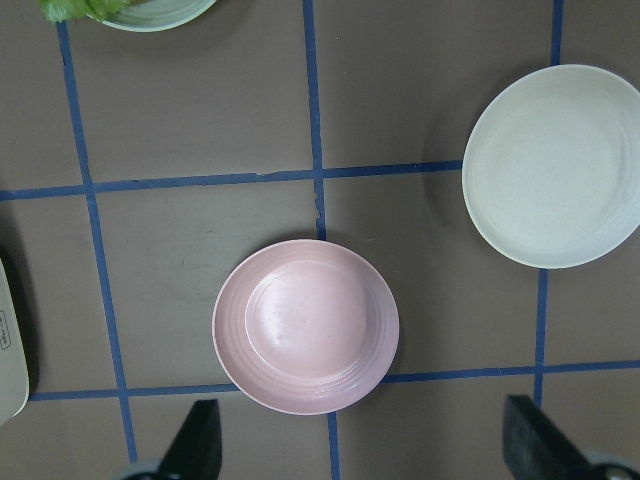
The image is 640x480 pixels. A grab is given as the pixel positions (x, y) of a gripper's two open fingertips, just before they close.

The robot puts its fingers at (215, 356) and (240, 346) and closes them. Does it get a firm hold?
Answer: Yes

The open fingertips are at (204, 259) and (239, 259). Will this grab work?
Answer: No

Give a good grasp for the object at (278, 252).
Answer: [[207, 338], [240, 338]]

